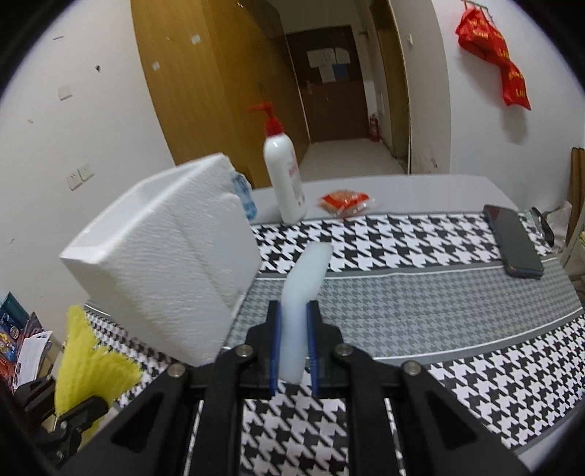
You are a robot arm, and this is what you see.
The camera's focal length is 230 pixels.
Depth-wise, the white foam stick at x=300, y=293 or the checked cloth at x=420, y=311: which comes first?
the white foam stick

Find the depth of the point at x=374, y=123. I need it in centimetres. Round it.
approx. 296 centimetres

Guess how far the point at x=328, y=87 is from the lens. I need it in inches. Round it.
approx. 112 inches

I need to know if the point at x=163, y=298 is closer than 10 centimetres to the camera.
nope

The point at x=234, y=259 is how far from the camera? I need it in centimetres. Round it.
approx. 25 centimetres

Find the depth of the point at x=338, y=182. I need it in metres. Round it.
approx. 0.46 metres

